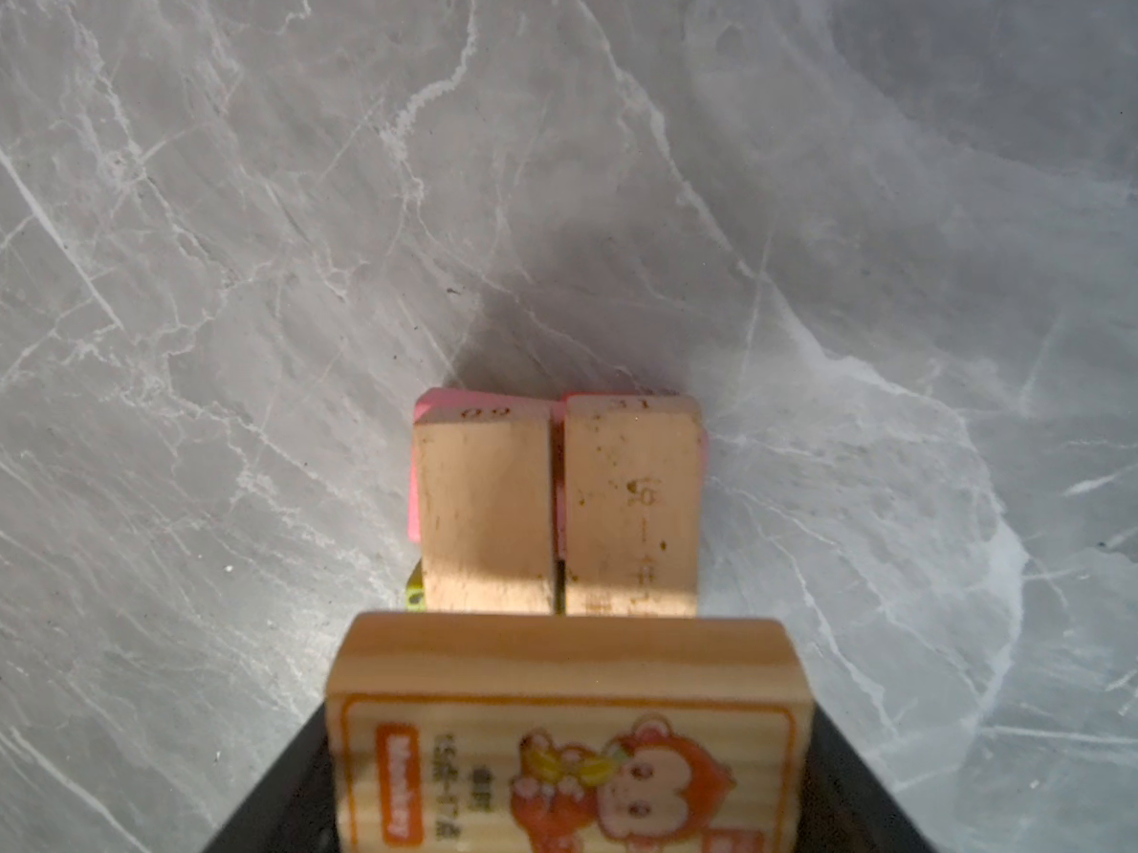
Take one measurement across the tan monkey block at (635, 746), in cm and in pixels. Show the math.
True span ≈ 5.8 cm
Edges: (330, 740), (805, 750)
Span in pixels = √((805 - 330)² + (750 - 740)²) = 475 px
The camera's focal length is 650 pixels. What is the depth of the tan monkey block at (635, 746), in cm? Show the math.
Depth = focal length · true span / span in pixels = 650 · 5.8 / 475 = 7.9 cm
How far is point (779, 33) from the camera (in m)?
0.15
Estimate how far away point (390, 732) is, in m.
0.08
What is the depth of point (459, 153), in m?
0.15
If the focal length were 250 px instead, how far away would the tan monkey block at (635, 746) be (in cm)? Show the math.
Depth = focal length · true span / span in pixels = 250 · 5.8 / 475 = 3.1 cm
